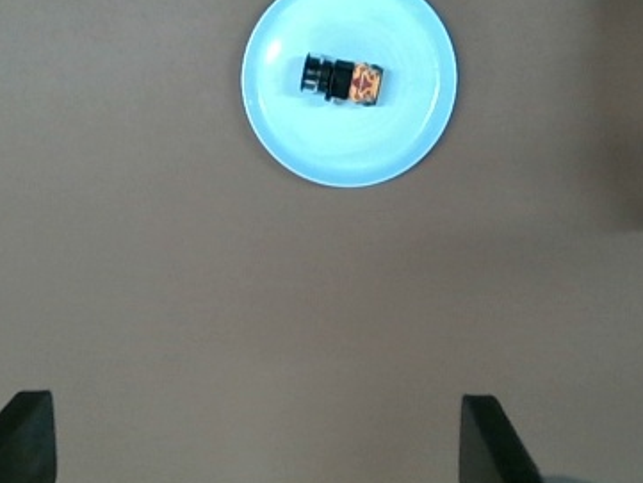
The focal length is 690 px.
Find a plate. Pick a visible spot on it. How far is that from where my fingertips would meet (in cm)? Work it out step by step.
Where the fingertips would meet: at (257, 432), depth ≈ 16.4 cm
Plate: at (357, 16), depth ≈ 60.0 cm
Forward = object depth − fingertip depth = 60.0 − 16.4 = 43.6 cm
Right of the fingertips ≈ 5.9 cm
Down from the fingertips ≈ -19.7 cm
Distance = √(forward² + right² + down²) = √(43.6² + 5.9² + (-19.7)²) = 48.2 cm
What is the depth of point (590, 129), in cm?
60.9
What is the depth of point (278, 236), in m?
0.636
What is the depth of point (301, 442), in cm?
66.2
